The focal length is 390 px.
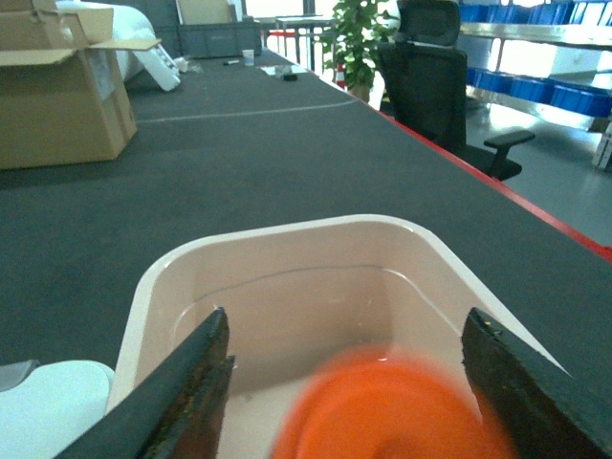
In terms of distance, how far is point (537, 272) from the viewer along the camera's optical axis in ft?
1.71

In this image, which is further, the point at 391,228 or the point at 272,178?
the point at 272,178

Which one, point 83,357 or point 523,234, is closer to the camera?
point 83,357

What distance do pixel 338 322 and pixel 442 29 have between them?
1.36 meters

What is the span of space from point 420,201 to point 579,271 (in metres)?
0.28

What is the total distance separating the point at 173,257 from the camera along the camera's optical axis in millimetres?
295

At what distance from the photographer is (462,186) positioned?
29.92 inches

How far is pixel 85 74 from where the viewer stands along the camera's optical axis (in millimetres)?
821

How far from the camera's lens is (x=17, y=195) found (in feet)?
2.54

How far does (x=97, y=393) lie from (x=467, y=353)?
0.37 metres

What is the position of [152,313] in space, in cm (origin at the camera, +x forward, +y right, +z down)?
(25.9, -10.8, 4.9)

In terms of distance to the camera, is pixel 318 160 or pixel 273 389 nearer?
pixel 273 389

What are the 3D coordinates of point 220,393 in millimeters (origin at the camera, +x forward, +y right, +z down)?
(88, -21, 35)

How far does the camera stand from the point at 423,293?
12.44 inches

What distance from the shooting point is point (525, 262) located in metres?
0.54

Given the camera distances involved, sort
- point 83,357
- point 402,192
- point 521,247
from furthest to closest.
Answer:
point 402,192 → point 521,247 → point 83,357

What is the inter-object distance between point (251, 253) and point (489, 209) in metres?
0.51

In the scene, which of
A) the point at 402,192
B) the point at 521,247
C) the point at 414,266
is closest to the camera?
the point at 414,266

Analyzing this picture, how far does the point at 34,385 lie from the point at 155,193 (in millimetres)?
460

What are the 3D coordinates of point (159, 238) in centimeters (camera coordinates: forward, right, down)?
(62.0, -24.7, -0.2)

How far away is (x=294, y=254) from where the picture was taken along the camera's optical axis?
0.33 m

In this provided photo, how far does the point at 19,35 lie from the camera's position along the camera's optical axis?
2.584ft
